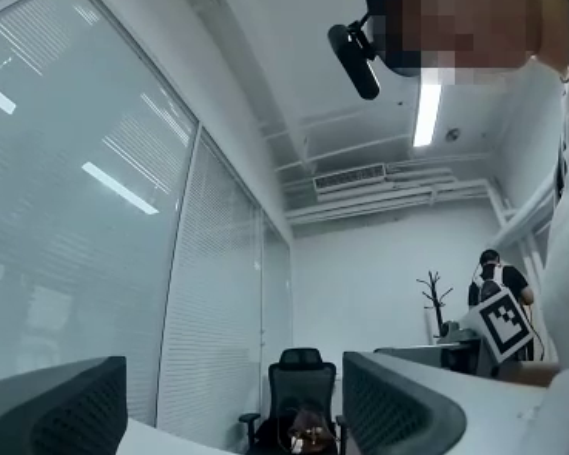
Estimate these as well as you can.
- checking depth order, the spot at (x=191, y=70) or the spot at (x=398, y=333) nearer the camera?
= spot at (x=191, y=70)
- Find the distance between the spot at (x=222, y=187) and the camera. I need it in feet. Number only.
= 5.1
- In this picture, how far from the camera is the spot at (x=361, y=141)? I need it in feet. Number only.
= 9.6
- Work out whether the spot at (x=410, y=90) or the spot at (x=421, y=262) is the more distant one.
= spot at (x=421, y=262)
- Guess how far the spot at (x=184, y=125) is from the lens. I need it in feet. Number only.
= 4.0
